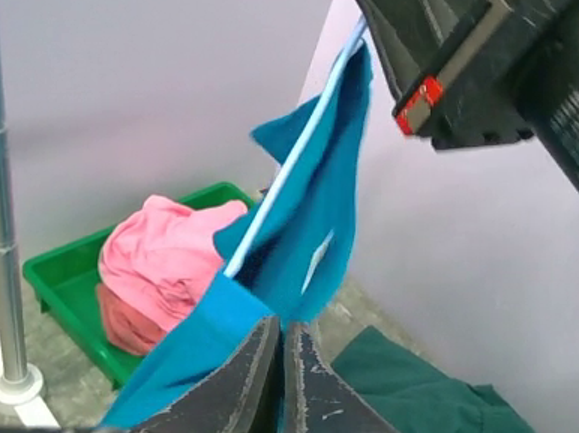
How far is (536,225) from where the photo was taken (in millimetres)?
764

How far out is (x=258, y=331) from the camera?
0.428 ft

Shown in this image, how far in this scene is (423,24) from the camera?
20.7 cm

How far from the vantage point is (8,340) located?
597mm

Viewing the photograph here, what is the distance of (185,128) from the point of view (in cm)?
89.0

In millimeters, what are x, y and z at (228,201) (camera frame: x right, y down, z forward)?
(-100, -24, 985)

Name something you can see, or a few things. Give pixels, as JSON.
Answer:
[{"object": "t-shirt", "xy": [315, 207]}]

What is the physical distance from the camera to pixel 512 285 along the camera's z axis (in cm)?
81.0

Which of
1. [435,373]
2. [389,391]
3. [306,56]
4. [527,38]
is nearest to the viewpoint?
[527,38]

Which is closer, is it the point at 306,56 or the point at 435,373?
the point at 435,373

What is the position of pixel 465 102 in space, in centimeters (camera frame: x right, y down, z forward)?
(5.1, -3.3, 17.2)

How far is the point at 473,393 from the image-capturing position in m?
0.846

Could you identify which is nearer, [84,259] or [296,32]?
[84,259]

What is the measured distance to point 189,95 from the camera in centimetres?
85.3

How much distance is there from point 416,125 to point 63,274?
2.345ft

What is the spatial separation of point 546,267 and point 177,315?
19.51 inches

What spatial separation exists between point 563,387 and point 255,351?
2.649 feet

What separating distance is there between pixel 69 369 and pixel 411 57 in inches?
25.62
